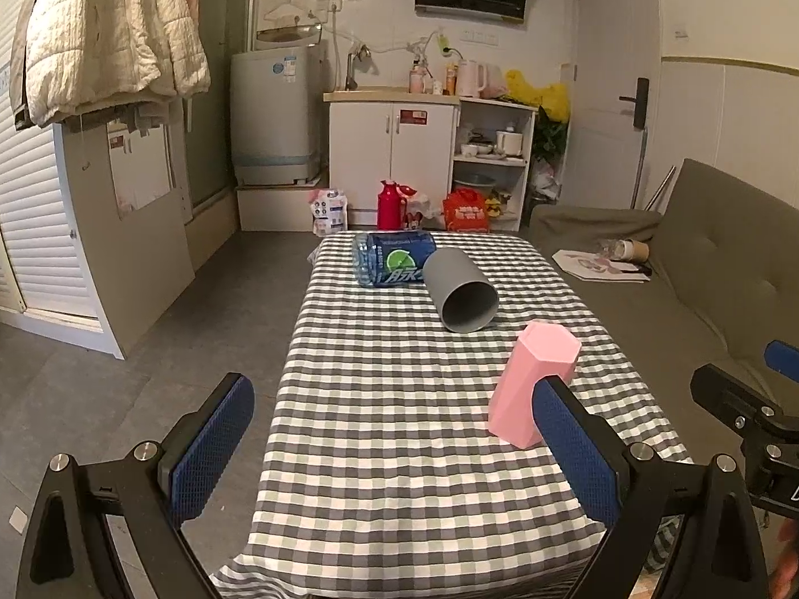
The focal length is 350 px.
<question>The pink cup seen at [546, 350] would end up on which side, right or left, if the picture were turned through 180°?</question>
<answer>Left.</answer>
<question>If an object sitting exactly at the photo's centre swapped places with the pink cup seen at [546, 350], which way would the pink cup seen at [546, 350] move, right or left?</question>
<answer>Left.</answer>
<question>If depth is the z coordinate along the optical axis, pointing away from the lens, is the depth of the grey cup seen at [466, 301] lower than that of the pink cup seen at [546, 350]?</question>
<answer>No.</answer>
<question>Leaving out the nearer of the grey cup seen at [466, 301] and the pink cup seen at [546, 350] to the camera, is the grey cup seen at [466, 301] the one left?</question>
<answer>Yes.</answer>
